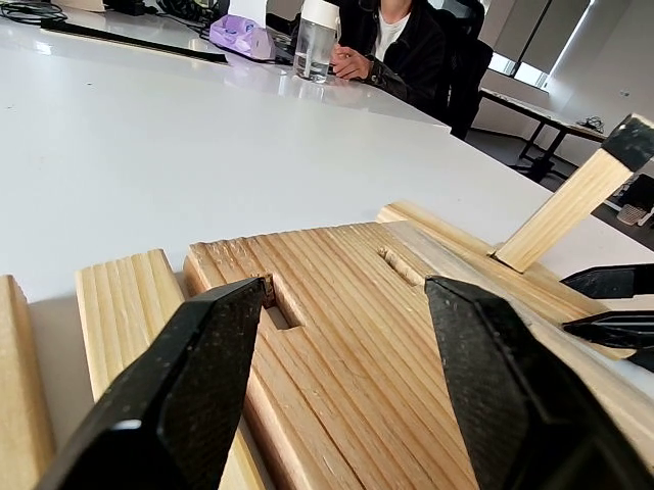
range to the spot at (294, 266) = 6.6 inches
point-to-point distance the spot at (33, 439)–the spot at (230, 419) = 2.6 inches
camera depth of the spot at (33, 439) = 3.5 inches
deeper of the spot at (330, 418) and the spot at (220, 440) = The spot at (330, 418)
